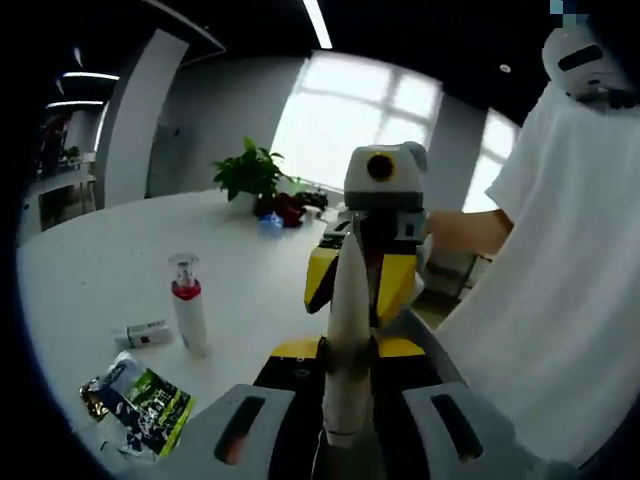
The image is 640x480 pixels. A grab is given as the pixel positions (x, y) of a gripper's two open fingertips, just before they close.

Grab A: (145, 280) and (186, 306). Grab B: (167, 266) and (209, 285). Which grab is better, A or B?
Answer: B

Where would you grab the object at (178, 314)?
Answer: [[161, 281], [207, 276]]

